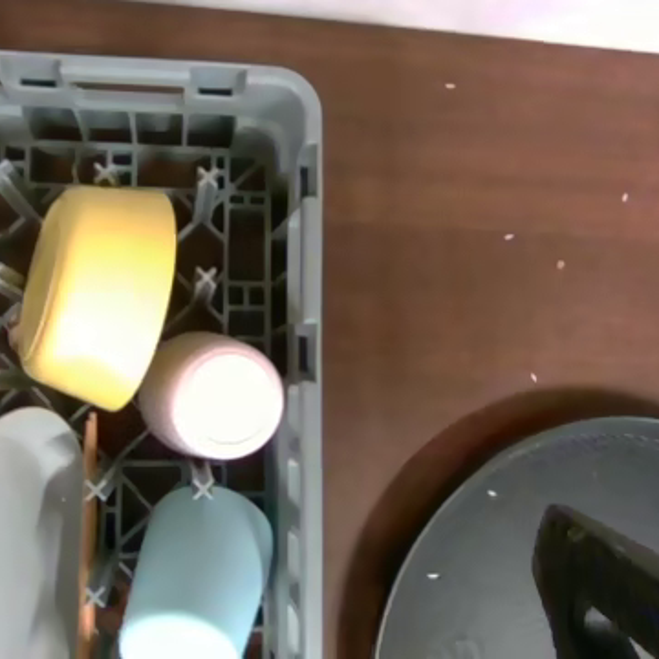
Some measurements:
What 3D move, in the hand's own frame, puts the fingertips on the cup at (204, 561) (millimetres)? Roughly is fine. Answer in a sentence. You'd move 23mm left, 159mm down and 143mm forward.
